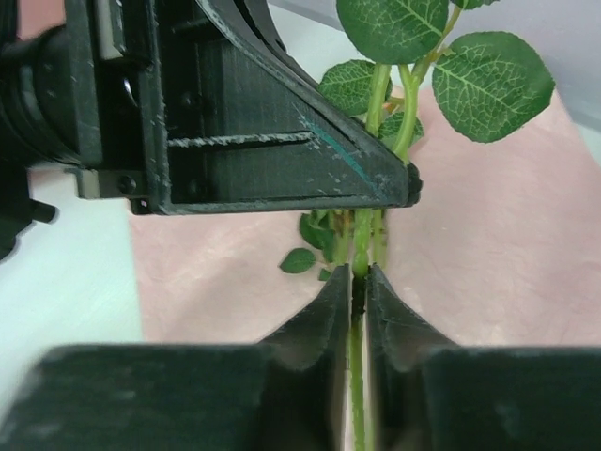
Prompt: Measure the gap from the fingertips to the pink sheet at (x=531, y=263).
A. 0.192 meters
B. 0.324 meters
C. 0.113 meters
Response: B.

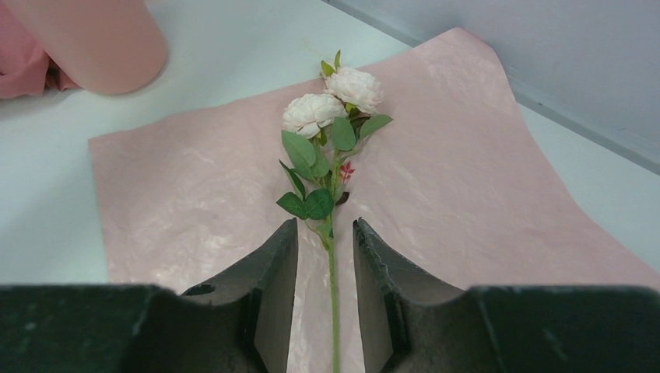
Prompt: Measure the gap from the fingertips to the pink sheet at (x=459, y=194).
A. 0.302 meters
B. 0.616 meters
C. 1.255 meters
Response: A.

